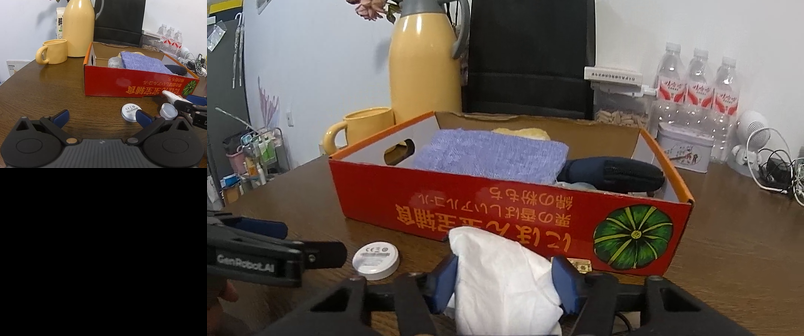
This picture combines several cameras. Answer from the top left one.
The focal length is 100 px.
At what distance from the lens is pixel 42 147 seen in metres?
0.05

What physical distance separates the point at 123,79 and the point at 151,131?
132 millimetres

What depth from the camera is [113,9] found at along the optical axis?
414 mm

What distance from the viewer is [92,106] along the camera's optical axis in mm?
192

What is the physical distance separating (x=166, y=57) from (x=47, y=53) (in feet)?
1.54

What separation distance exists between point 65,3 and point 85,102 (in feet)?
2.11

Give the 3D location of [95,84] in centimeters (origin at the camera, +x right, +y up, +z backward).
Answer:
(-1.6, -0.1, -19.7)

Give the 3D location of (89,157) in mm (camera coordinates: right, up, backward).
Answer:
(-7, -39, -44)

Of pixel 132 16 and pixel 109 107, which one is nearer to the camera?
pixel 109 107

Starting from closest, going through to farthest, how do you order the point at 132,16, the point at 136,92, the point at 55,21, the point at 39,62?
the point at 136,92, the point at 39,62, the point at 132,16, the point at 55,21

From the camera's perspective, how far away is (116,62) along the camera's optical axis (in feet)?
0.90

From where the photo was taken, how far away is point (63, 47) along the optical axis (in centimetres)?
33.2

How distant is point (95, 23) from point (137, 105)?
45.2 cm

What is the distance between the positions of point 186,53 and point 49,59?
758 millimetres

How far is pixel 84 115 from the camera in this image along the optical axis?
0.563ft

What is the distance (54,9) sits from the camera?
0.50 metres

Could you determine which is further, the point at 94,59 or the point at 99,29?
the point at 99,29

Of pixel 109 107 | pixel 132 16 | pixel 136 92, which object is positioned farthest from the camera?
pixel 132 16

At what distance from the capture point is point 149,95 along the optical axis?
0.731ft

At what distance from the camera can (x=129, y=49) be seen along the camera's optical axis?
1.249 feet

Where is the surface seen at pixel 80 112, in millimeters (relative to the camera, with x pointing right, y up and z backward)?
(-40, -50, -177)

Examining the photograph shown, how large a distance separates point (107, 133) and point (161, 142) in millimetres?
108

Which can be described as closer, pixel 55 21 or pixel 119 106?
pixel 119 106
